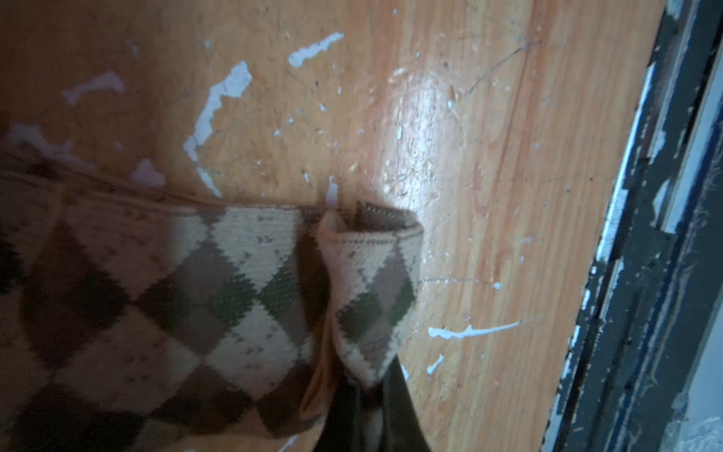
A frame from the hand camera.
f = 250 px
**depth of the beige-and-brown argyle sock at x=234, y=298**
7.9 cm

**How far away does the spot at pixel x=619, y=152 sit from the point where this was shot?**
12.1 cm

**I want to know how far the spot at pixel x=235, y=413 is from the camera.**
9.1 cm

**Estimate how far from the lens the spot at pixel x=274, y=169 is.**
8.5 cm

